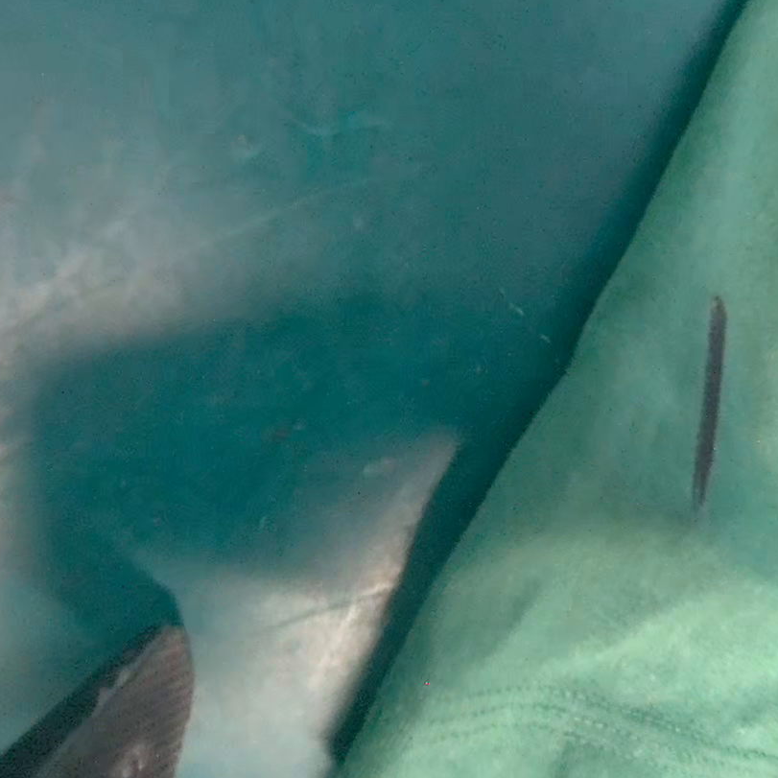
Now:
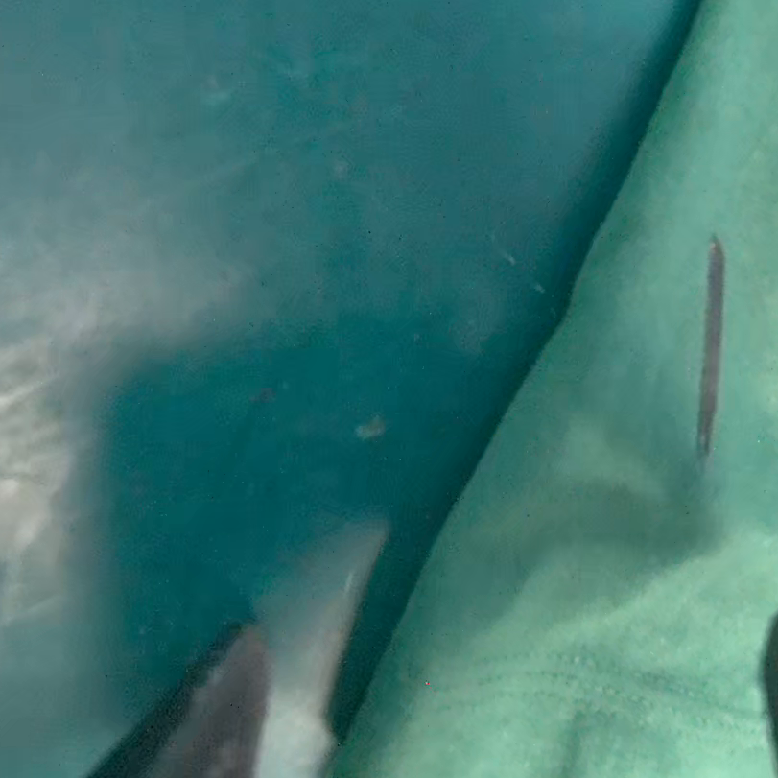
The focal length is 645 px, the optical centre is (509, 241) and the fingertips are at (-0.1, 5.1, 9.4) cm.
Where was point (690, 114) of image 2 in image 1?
[696, 180]
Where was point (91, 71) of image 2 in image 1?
[126, 127]
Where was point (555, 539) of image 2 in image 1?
[552, 579]
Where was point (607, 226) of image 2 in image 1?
[613, 283]
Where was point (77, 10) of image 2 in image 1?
[114, 69]
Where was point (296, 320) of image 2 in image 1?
[312, 364]
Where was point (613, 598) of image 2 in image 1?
[605, 636]
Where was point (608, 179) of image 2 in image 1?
[616, 238]
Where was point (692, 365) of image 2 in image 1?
[690, 417]
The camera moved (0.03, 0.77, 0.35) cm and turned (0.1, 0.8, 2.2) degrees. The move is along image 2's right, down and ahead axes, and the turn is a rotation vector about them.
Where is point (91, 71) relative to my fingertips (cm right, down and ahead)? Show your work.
In image 1: (126, 127)
Lens distortion: small
With the camera's turn undone = (126, 127) rotated by (-0.1, -0.8, -2.2) degrees = (110, 142)
Parallax in y = 142 - 71 = 71 px
Pixels from centre = 142 - 241 = -99 px
Depth = (focal length · move down - pixels from centre · move ahead) / parallax = (645 · 0.77 - (-99) · 0.35) / 71 = (496.65 - (-34.65)) / 71 = 531.3 / 71 = 7.5 cm
Right of the camera = (x - centre x) · depth / focal length = (91 - 509) · 7.5 / 645 = -4.9 cm
Down from the camera = (y - centre y) · depth / focal length = (71 - 241) · 7.5 / 645 = -2.0 cm
Offset = (right, down, depth) - fingertips = (-4.9, -2.0, 7.5) - (-0.1, 5.1, 9.4) = (-4.8, -7.1, -1.9) cm
Between the fingers? no
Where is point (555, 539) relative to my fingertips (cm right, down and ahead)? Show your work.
In image 1: (552, 579)
Lens distortion: small, but non-square pixels can throw off triangulation
Depth ≈ 10.7 cm
Right of the camera ≈ 0.8 cm
Down from the camera ≈ 4.6 cm
Offset = (right, down, depth) - fingertips = (0.8, 4.6, 10.7) - (-0.1, 5.1, 9.4) = (0.9, -0.5, 1.3) cm
Between the fingers? maybe
